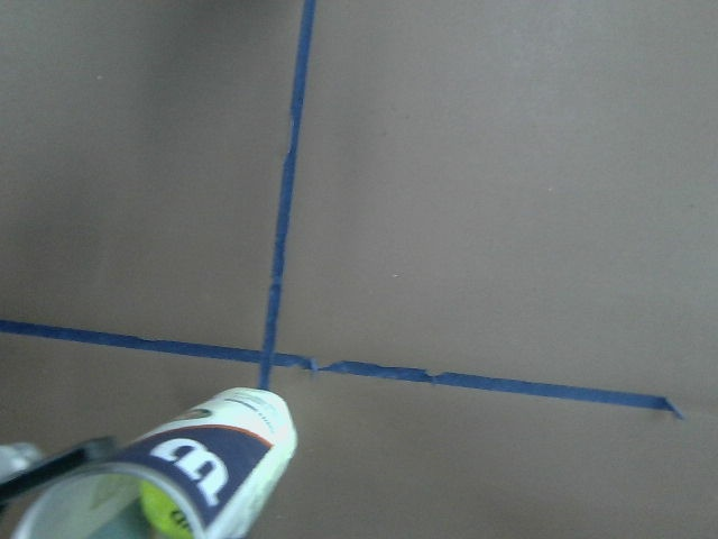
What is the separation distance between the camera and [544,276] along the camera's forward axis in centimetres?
40.3

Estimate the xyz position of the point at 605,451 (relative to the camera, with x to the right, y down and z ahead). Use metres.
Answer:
(0.185, 0.139, 0.391)

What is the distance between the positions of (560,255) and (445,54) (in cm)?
18.5

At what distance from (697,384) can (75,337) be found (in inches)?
19.16

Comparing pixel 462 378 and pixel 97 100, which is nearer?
pixel 462 378

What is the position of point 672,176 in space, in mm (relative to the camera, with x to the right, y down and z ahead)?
(242, -71, 402)

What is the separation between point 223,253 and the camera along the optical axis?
41.8 centimetres

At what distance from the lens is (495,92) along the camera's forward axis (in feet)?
1.361

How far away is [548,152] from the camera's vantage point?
409mm

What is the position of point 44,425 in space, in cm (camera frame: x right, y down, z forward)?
(-25.4, 12.6, 41.5)

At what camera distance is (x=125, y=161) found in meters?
0.428

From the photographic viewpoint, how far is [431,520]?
39.4cm

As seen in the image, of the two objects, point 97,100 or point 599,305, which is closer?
point 599,305

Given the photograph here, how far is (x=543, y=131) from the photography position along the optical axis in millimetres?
410

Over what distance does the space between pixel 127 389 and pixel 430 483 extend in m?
0.249

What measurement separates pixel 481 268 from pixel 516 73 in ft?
0.523

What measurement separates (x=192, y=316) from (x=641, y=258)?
1.162 ft

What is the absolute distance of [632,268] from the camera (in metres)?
0.399

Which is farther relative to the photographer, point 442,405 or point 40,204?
point 40,204

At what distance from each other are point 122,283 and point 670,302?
0.430 metres

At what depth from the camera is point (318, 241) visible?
0.414 m
